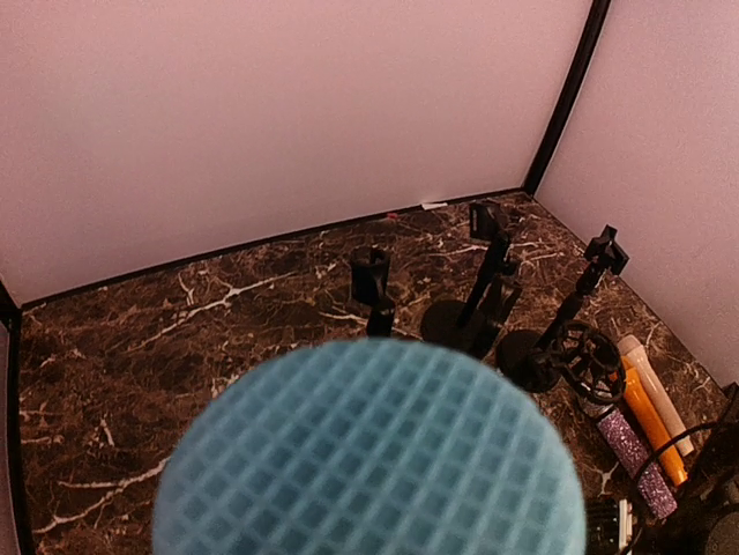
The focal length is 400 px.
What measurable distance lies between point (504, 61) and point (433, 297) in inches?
19.15

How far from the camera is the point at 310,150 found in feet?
2.014

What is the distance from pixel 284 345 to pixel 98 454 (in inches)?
11.19

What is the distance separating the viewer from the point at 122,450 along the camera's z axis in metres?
0.375

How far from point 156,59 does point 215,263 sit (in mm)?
326

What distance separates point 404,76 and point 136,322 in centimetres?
56.5

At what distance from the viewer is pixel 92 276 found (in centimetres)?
54.6

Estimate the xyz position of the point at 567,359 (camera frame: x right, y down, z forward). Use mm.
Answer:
(195, 75, 332)

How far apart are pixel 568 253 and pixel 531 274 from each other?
0.153 meters

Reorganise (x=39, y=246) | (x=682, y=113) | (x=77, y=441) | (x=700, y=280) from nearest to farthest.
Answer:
(x=77, y=441)
(x=39, y=246)
(x=682, y=113)
(x=700, y=280)

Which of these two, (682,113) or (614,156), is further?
(614,156)

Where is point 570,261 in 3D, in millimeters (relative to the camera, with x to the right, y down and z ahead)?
(448, -37, 760)

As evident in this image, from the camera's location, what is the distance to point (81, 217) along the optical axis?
1.558ft

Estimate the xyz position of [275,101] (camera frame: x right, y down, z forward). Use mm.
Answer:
(-121, -256, 523)

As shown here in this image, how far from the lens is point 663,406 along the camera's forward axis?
1.583 ft

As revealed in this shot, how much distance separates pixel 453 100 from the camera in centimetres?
67.6

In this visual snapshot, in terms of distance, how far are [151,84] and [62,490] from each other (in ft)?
1.651

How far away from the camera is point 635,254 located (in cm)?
77.0

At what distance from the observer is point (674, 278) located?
2.251ft

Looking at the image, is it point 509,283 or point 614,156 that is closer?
point 509,283

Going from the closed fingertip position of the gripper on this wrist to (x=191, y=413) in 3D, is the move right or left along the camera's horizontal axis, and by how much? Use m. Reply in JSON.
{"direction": "left", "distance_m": 0.205}

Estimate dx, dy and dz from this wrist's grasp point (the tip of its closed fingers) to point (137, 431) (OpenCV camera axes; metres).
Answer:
(-0.265, 0.126, 0.303)

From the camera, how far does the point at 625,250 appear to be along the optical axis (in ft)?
2.601

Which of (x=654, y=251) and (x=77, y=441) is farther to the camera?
(x=654, y=251)

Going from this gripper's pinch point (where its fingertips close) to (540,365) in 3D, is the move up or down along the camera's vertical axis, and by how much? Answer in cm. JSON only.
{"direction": "down", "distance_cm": 2.3}

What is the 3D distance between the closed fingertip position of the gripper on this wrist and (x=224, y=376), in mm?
424

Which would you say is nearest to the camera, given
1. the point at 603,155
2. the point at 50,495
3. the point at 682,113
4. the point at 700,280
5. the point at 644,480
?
the point at 50,495
